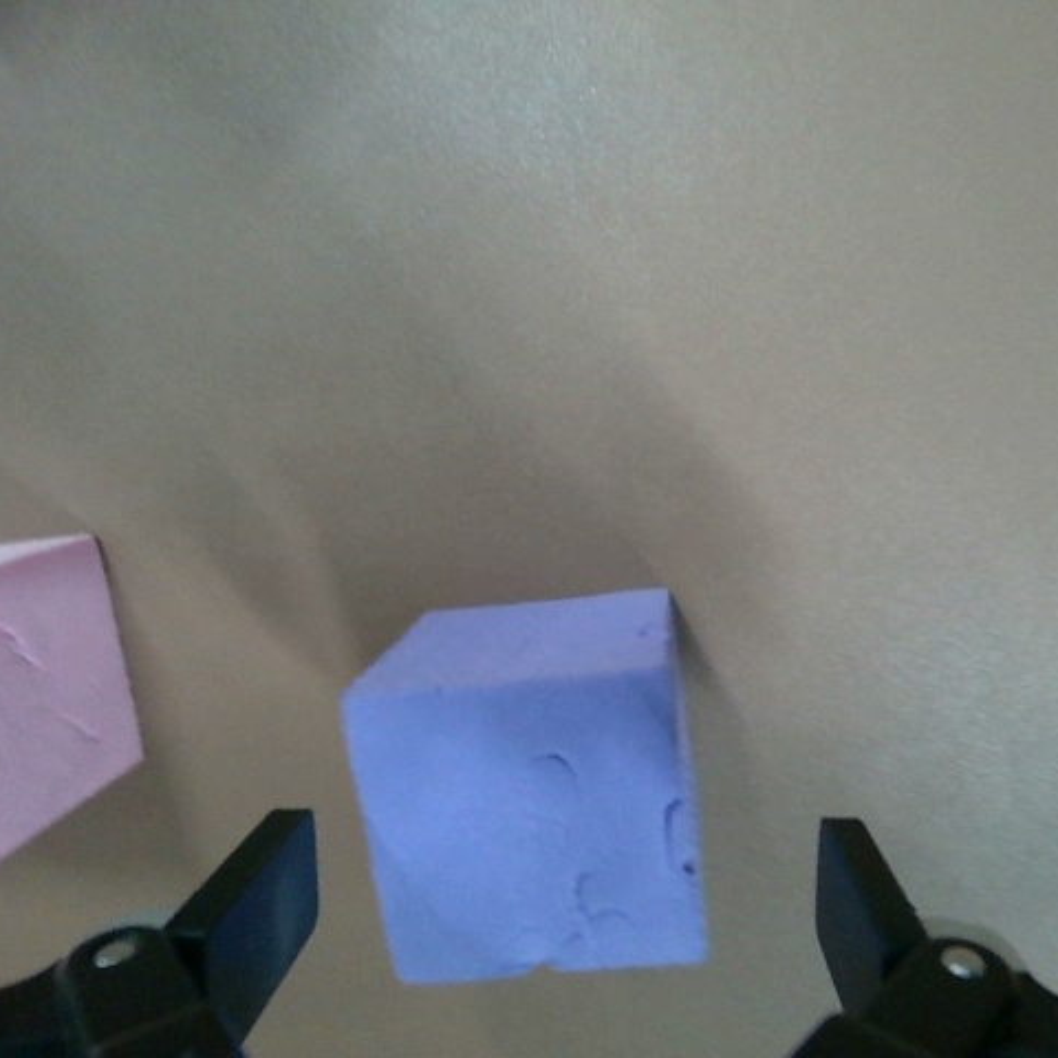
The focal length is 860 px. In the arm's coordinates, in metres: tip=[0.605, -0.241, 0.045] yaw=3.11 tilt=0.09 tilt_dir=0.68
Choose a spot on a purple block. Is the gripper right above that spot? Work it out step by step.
Purple block: at (527, 818)
Where the gripper would land: (568, 861)
Gap right in the image ≈ -0.005 m
Gap up in the image ≈ 0.014 m
Image right, in the arm's axes = (cos(yaw), sin(yaw)) = (cos(3.11), sin(3.11)) = (-1.000, 0.032)
Image up, in the arm's axes = (-sin(yaw), cos(yaw)) = (-0.032, -1.000)
Move = gap right × image right + gap up × image up = -0.005 × (-1.000, 0.032) + 0.014 × (-0.032, -1.000) = (0.005, -0.014) m
New position = tip + move = (0.605, -0.241) + (0.005, -0.014) = (0.610, -0.255) m
Length of the move = √(0.005² + (-0.014)²) = 0.015 m
Lined up (within 0.02 m)? 0.015 < 0.02, so yes
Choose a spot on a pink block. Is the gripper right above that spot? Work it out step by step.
Pink block: at (9, 706)
Where the gripper would land: (568, 861)
Gap right in the image ≈ -0.122 m
Gap up in the image ≈ 0.025 m
Image right, in the arm's axes = (cos(yaw), sin(yaw)) = (cos(3.11), sin(3.11)) = (-1.000, 0.032)
Image up, in the arm's axes = (-sin(yaw), cos(yaw)) = (-0.032, -1.000)
Move = gap right × image right + gap up × image up = -0.122 × (-1.000, 0.032) + 0.025 × (-0.032, -1.000) = (0.121, -0.029) m
New position = tip + move = (0.605, -0.241) + (0.121, -0.029) = (0.726, -0.270) m
Length of the move = √(0.121² + (-0.029)²) = 0.124 m
Lined up (within 0.02 m)? 0.124 ≥ 0.02, so no
